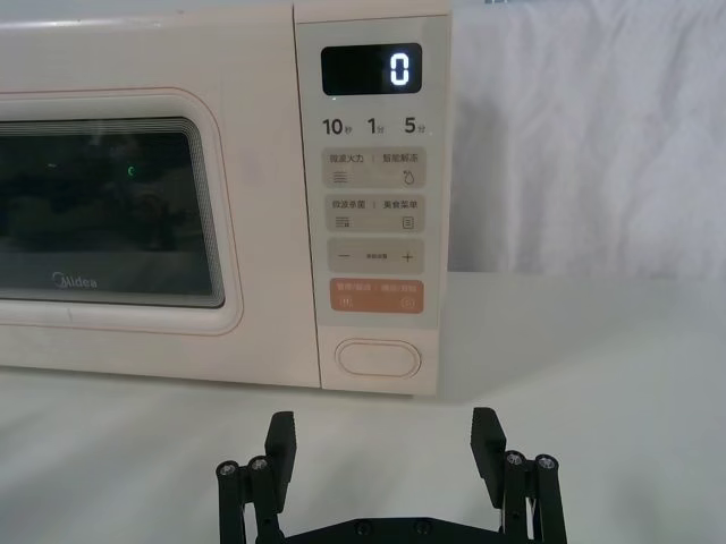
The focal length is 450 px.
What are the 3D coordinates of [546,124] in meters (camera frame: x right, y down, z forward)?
(0.225, -0.185, 0.543)

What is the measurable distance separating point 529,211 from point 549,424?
354 millimetres

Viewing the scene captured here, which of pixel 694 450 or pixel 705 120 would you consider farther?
pixel 705 120

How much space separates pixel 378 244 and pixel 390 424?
12.5 centimetres

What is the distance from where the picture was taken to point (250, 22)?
0.232 m

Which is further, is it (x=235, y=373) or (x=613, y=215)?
(x=613, y=215)

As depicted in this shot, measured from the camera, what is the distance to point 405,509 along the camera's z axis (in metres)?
0.240

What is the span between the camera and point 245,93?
0.246 m

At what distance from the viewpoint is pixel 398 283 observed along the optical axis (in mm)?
275

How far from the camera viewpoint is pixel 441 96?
233 mm

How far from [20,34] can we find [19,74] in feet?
0.071

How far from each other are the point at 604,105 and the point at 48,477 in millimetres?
629

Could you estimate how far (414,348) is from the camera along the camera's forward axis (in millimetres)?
292

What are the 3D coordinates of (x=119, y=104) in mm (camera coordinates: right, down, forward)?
(-141, -99, 258)

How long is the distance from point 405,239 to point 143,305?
195 mm

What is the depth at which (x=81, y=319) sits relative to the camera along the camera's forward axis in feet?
1.064

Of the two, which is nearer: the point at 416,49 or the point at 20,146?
the point at 416,49

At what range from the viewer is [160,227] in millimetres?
292

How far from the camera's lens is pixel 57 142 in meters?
0.276

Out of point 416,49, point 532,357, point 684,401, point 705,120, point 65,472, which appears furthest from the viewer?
point 705,120

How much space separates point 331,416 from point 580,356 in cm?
21.5

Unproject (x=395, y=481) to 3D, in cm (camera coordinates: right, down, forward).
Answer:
(1.9, 12.0, 25.8)

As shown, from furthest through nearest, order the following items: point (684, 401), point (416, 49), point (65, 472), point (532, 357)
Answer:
point (532, 357), point (684, 401), point (65, 472), point (416, 49)
